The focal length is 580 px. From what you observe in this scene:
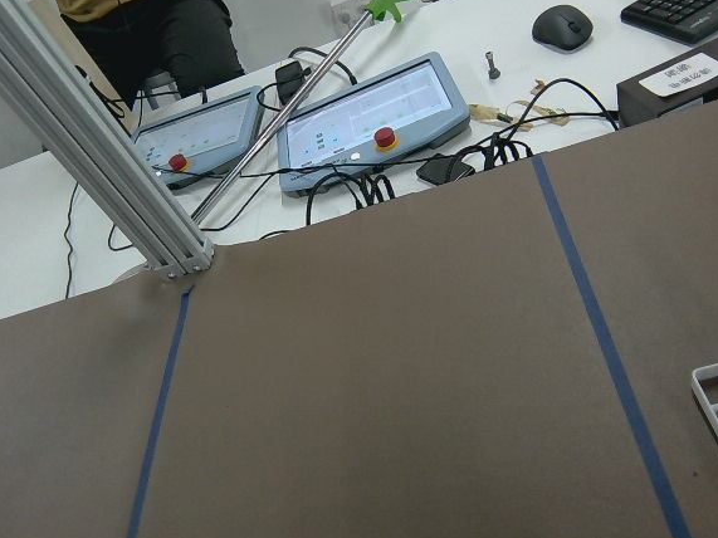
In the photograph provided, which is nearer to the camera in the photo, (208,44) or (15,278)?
(15,278)

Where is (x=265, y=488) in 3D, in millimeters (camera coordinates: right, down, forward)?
(-73, 172, 456)

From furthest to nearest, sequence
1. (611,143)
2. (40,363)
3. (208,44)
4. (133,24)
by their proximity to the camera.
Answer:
(133,24) > (208,44) > (40,363) > (611,143)

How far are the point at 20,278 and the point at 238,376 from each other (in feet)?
2.26

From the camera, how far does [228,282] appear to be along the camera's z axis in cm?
63.8

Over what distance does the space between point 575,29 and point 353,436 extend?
0.72 metres

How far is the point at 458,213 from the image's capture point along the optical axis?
1.903 ft

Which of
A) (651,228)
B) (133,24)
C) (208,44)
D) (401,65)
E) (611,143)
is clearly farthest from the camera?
(133,24)

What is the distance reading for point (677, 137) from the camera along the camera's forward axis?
0.54m

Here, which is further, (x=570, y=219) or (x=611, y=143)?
(x=611, y=143)

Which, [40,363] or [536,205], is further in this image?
[40,363]

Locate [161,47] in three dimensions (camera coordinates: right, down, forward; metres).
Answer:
(-0.484, -0.545, 1.422)

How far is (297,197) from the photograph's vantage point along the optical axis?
88.0 cm

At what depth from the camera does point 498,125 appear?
0.81 metres

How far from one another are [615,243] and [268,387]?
1.066 ft

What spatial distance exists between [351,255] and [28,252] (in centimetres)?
77.5

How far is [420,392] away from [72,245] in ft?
2.67

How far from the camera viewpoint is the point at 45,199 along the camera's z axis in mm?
1207

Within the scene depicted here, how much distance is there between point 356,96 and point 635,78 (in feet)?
1.43

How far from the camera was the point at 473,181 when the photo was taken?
0.60m

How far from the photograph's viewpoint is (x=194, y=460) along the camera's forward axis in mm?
499

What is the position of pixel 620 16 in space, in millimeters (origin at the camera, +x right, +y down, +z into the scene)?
(401, -387, 884)

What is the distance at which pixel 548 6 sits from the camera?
98.1 centimetres
